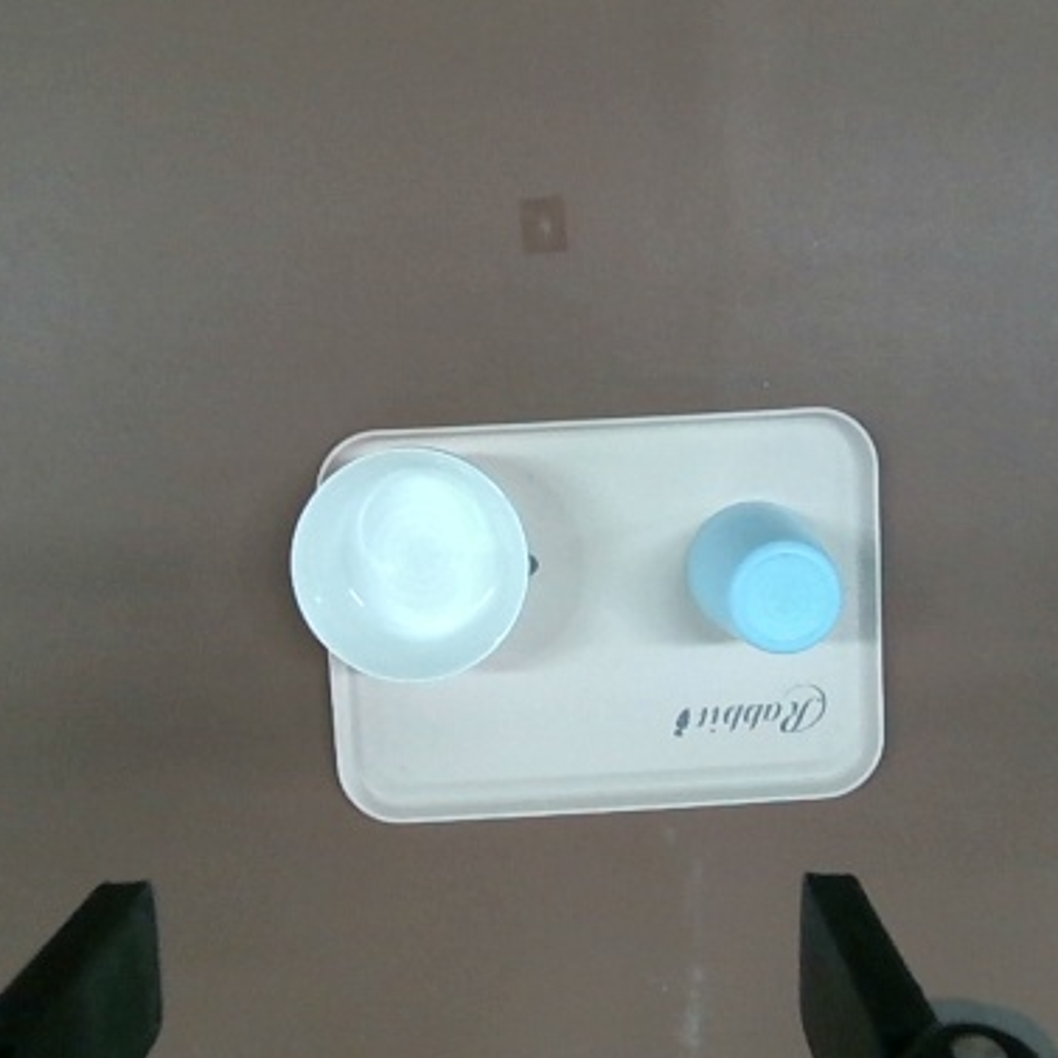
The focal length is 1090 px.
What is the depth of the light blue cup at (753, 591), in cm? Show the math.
Physical span ≈ 6.3 cm
Edge pixels: (719, 626), (812, 533)
Span in the image = √((812 - 719)² + (626 - 533)²) = 132 px
Distance from the camera = focal length × physical span / span in the image = 1090 × 6.3 / 132 = 52.0 cm
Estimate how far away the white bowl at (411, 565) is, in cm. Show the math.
Physical span ≈ 12.0 cm
Edge pixels: (293, 565), (529, 565)
Span in the image = 529 - 293 = 236 px
Distance from the camera = focal length × physical span / span in the image = 1090 × 12.0 / 236 = 55.4 cm
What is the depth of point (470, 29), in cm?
57.3
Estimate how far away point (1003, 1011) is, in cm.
63.2
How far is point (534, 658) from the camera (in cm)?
60.6
